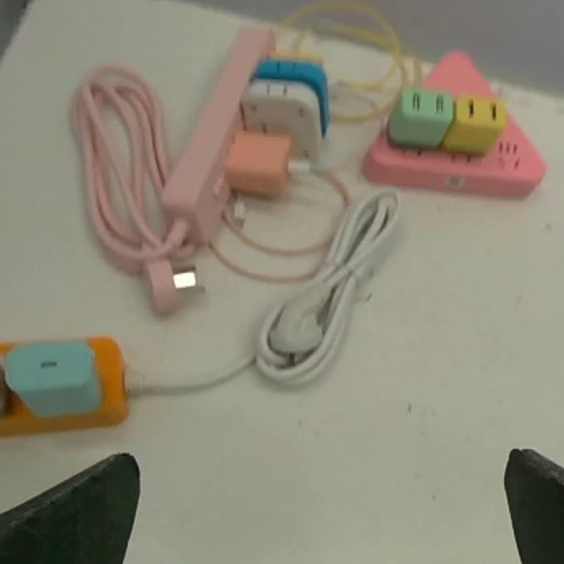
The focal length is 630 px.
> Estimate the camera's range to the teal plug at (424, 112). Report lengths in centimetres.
46.1 centimetres
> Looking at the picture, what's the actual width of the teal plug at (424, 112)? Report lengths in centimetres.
4.6 centimetres
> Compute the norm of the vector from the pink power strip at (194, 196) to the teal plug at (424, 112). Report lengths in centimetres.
17.8 centimetres
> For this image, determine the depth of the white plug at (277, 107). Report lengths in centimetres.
45.7 centimetres
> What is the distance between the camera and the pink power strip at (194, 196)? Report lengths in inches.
16.5 inches
